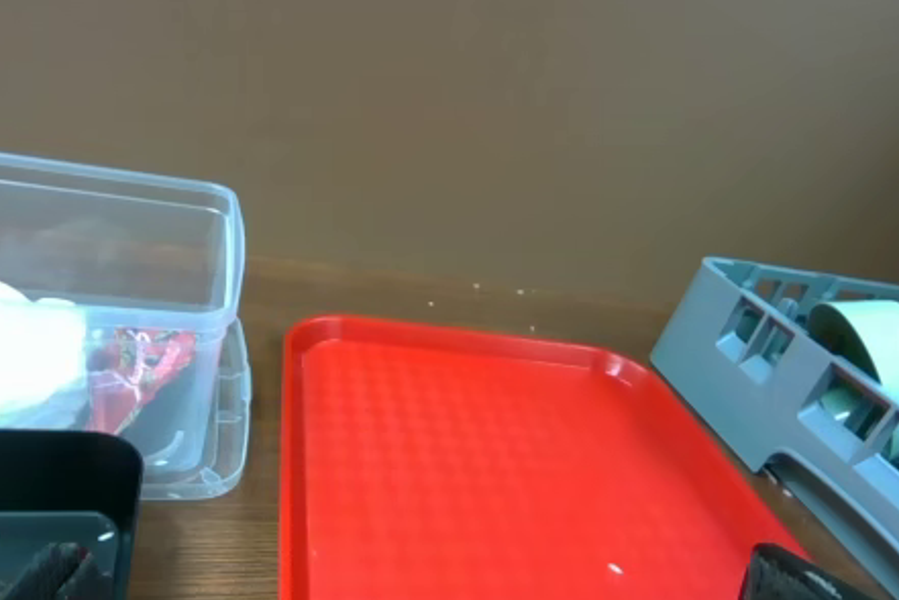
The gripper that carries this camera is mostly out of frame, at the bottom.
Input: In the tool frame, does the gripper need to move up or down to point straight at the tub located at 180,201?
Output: down
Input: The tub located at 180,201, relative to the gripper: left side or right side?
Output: left
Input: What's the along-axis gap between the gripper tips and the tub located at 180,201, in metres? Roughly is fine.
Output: 0.34
